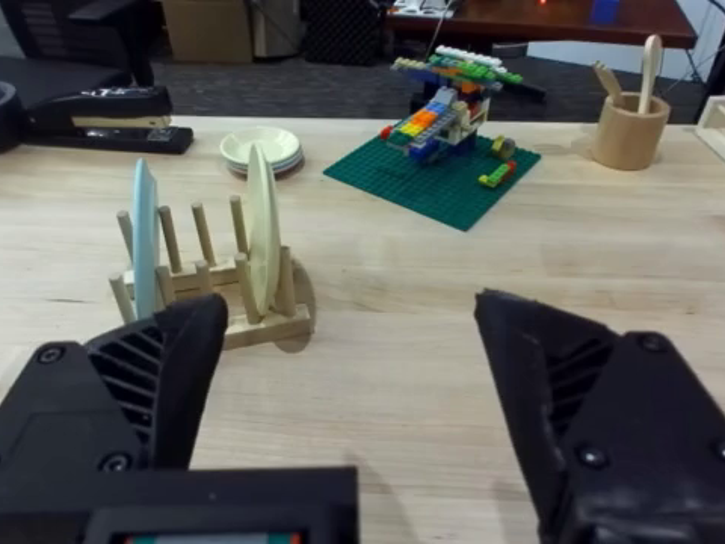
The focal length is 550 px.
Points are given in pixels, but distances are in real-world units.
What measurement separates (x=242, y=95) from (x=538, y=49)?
1.507 m

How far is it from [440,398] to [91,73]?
138.9 cm

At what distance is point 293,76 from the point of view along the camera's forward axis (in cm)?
294.9

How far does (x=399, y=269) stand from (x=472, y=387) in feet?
0.395

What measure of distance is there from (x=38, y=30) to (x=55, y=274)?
4.976 ft

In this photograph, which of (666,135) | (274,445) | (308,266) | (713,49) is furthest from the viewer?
(713,49)

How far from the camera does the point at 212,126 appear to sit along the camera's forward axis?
0.623m

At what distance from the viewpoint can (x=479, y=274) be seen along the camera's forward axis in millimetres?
436

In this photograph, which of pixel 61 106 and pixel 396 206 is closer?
pixel 396 206

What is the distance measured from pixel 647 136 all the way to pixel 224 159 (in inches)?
16.37

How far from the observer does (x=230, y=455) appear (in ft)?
1.038

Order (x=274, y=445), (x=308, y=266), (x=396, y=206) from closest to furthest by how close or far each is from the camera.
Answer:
(x=274, y=445) < (x=308, y=266) < (x=396, y=206)

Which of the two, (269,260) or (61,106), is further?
(61,106)

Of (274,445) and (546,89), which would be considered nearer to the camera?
(274,445)

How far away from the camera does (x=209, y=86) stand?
2.847 metres

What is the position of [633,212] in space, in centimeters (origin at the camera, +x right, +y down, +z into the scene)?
(24.2, -5.4, 50.0)

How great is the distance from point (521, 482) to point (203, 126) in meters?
0.502

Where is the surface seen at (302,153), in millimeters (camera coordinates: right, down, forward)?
(-63, -125, 580)

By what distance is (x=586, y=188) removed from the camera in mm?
530

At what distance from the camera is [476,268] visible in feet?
1.445

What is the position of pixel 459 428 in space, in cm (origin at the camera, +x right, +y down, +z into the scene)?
(5.8, 9.3, 33.1)

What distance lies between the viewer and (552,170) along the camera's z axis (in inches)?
21.80

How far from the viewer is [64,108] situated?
22.30 inches
